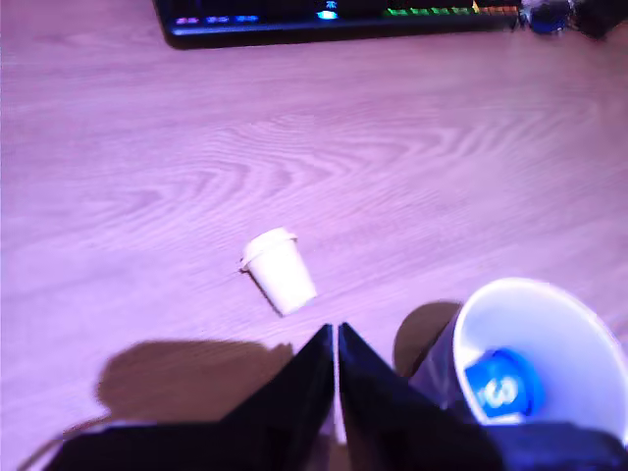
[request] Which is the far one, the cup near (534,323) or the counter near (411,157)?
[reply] The counter.
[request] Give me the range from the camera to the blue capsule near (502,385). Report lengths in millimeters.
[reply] Approximately 226 millimeters.
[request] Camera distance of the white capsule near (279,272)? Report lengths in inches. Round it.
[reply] Approximately 10 inches.
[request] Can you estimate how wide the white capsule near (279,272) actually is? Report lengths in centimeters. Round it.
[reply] Approximately 3 centimeters.
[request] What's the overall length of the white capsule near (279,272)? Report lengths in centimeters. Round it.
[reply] Approximately 5 centimeters.
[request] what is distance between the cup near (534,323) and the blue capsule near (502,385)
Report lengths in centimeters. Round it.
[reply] Approximately 4 centimeters.
